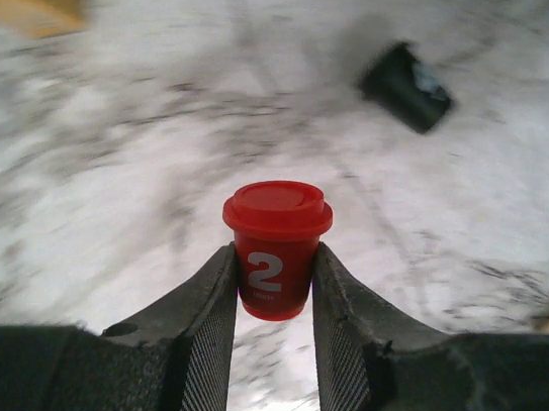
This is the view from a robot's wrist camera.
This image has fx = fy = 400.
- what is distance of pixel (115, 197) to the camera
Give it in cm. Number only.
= 24.6
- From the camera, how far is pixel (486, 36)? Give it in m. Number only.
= 0.199
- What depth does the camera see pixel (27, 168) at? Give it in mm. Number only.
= 255
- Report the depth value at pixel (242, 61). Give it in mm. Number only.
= 223
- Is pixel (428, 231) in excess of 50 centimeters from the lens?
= no
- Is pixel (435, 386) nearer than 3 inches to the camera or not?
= yes
